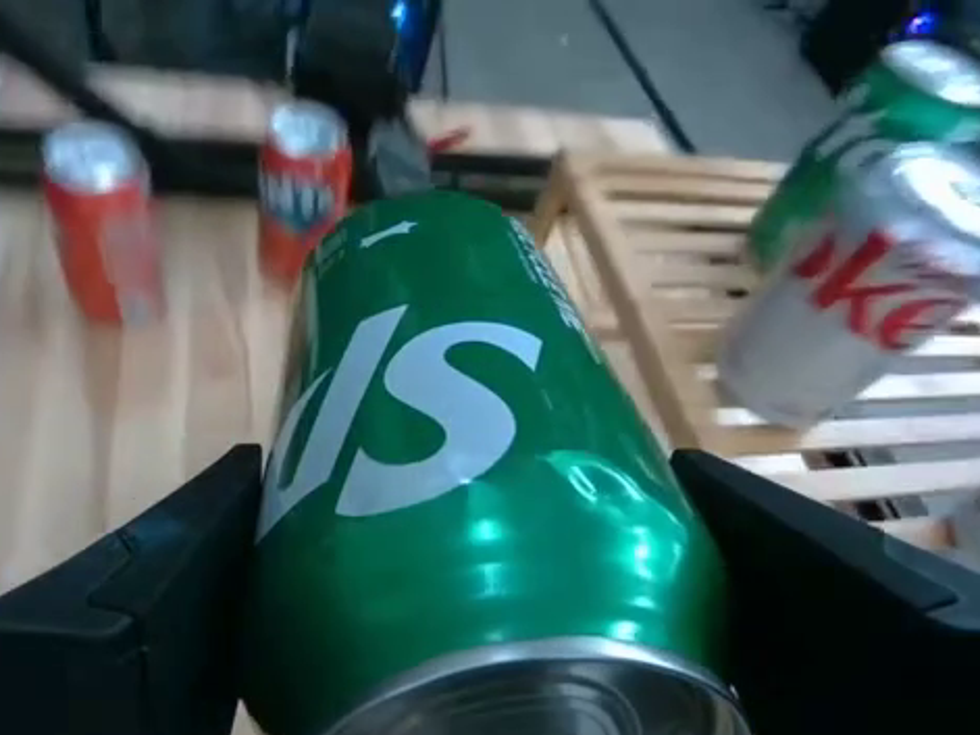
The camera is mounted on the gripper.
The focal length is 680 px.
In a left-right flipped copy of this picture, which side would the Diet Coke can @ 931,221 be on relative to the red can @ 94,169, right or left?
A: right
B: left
B
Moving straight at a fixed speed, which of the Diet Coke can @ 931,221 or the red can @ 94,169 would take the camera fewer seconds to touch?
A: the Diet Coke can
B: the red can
A
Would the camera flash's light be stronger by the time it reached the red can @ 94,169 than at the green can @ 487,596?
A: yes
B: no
B
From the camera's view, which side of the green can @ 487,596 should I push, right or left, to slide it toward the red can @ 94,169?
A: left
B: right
B
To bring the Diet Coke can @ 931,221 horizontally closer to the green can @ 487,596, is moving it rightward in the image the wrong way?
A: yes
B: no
A
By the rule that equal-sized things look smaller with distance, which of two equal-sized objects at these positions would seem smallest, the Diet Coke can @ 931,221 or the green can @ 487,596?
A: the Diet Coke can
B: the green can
A
